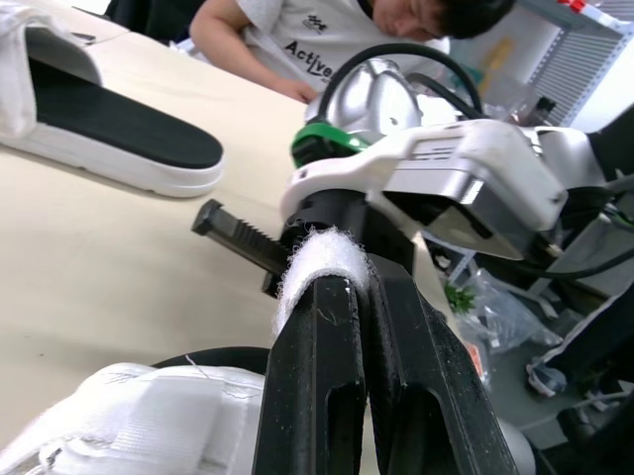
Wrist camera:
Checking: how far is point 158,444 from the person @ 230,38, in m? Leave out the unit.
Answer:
0.899
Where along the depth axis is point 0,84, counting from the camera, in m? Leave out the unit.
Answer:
0.217
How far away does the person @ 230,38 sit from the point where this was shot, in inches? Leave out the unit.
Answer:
33.2
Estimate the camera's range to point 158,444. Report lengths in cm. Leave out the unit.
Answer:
10.6
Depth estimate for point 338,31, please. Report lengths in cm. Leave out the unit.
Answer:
84.9
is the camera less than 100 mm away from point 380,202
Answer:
No.
